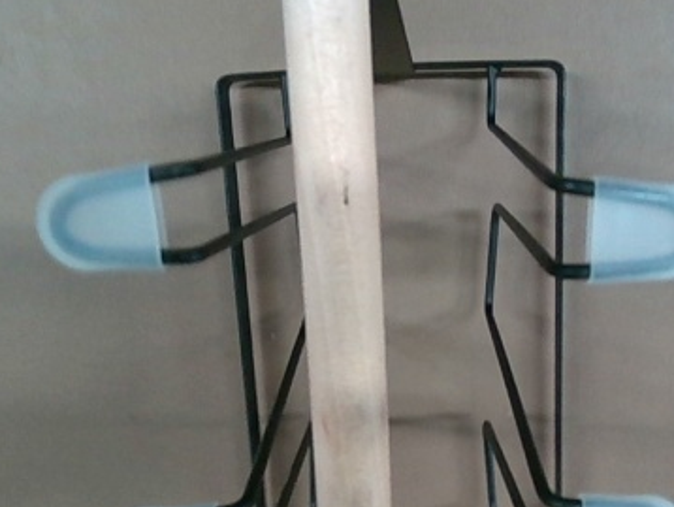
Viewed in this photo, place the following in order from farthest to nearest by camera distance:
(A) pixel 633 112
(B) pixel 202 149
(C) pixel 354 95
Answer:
1. (B) pixel 202 149
2. (A) pixel 633 112
3. (C) pixel 354 95

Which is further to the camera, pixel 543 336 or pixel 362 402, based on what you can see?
pixel 543 336

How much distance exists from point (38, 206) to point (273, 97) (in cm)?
10.9

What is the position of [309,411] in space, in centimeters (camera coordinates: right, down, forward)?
(-1.2, 6.9, 31.6)

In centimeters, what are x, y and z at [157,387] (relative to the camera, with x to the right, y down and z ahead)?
(-7.7, 5.9, 32.2)

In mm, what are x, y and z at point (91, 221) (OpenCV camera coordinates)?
(-48, -6, 150)

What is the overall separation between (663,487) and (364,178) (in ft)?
0.83

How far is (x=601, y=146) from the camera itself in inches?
11.33

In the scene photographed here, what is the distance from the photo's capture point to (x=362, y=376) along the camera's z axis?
12.5 centimetres

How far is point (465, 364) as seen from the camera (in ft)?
1.00

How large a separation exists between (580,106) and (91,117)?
0.644 feet

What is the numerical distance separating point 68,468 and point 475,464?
0.18 m

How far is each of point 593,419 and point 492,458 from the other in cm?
4.7

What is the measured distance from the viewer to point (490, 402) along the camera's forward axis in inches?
12.04

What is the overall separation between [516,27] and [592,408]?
0.523 feet

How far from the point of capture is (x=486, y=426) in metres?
0.31

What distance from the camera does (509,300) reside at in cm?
30.0

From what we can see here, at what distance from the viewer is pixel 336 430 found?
127 millimetres

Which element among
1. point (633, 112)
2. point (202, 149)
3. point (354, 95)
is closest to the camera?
point (354, 95)

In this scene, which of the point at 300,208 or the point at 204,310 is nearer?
the point at 300,208

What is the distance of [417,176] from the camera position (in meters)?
0.30

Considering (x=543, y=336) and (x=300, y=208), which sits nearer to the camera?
(x=300, y=208)

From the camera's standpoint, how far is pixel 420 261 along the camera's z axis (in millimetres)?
302
